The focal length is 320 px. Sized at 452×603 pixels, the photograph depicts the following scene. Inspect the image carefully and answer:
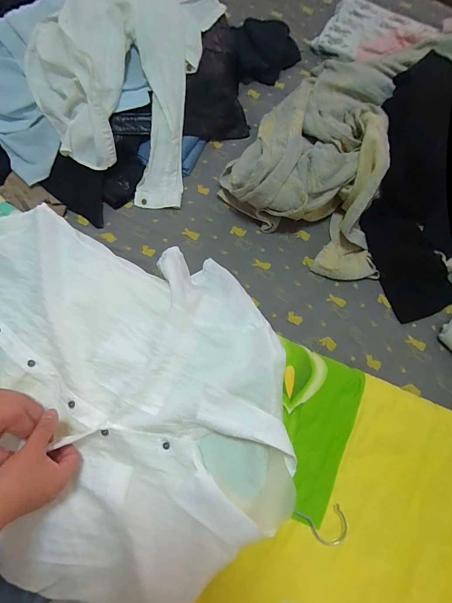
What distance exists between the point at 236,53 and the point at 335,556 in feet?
3.729

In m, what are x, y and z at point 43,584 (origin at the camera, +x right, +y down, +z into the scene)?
(-0.257, 0.400, 0.451)

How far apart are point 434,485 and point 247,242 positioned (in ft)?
1.907

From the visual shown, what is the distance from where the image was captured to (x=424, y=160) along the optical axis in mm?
742

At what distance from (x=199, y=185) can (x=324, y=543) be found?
771 millimetres

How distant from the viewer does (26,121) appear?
787mm

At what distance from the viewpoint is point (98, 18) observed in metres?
0.732

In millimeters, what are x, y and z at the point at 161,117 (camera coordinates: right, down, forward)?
(-156, -444, 772)

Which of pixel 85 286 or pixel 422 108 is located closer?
pixel 85 286

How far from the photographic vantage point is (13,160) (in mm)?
812

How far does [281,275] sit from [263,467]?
15.79 inches

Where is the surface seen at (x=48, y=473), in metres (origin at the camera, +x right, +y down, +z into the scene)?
(-0.224, 0.217, 0.403)

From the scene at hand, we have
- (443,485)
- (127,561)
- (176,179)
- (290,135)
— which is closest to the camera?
(127,561)

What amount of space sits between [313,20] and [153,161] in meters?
0.790

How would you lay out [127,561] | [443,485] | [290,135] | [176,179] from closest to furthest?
[127,561]
[443,485]
[290,135]
[176,179]

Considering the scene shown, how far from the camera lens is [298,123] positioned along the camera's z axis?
0.705 metres

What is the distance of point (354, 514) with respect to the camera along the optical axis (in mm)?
513

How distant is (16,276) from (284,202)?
55.4 cm

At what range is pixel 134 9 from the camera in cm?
71.7

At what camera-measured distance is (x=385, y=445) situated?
540 mm

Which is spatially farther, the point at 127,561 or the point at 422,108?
the point at 422,108

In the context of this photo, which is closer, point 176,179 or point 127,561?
point 127,561

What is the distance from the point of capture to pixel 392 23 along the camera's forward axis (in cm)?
101.1
